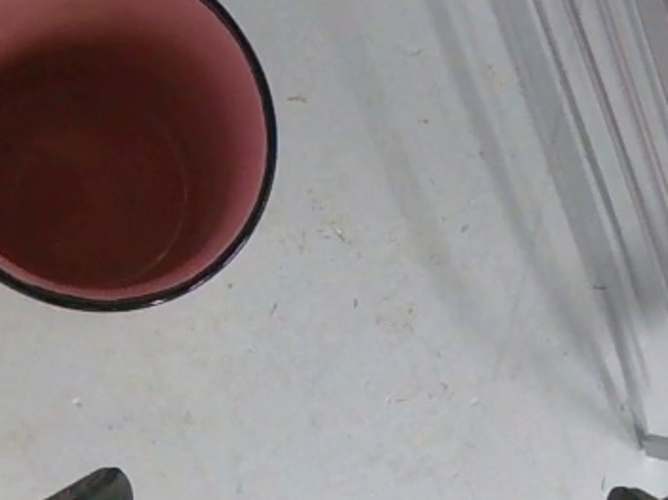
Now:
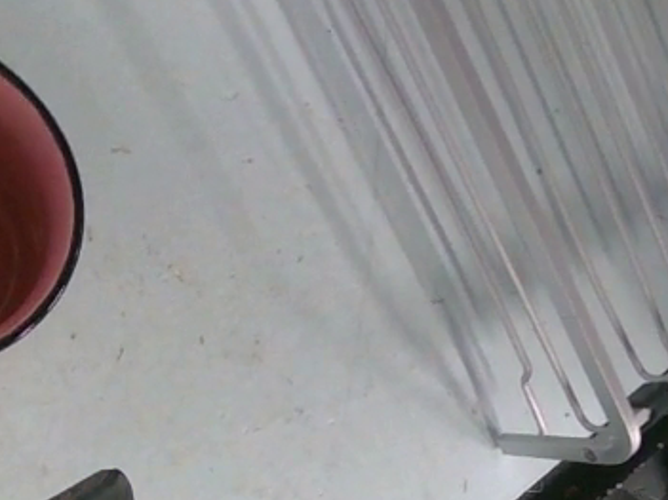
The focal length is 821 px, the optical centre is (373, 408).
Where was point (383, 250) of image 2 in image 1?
[550, 227]
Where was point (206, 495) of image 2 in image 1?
[341, 461]
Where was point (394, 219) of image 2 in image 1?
[566, 196]
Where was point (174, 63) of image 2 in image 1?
[360, 12]
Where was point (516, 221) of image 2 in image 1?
out of view
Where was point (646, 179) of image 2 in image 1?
out of view
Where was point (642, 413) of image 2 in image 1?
out of view
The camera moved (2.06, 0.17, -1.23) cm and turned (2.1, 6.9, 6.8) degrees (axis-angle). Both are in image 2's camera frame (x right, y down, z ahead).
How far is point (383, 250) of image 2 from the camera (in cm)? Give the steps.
Match in image 1: (550, 227)
Lens distortion: small
Without the rotation = (550, 227) rotated by (-2.1, -6.9, -6.8) degrees = (428, 248)
Disparity in x = 428 - 383 = 45 px
Pixels from centre = 428 - 373 = 55 px
Depth = (focal length · move right - pixels from centre · move ahead) / disparity = (821 · 2.06 - 55 · (-1.23)) / 45 = (1691.26 - (-67.65)) / 45 = 1758.91 / 45 = 39.1 cm
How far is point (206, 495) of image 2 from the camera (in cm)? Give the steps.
Match in image 1: (341, 461)
Lens distortion: small
Without the rotation = (341, 461) rotated by (-2.1, -6.9, -6.8) degrees = (249, 501)
Disparity in x = 249 - 206 = 43 px
Pixels from centre = 249 - 373 = -124 px
Depth = (focal length · move right - pixels from centre · move ahead) / disparity = (821 · 2.06 - (-124) · (-1.23)) / 43 = (1691.26 - 152.52) / 43 = 1538.74 / 43 = 35.8 cm
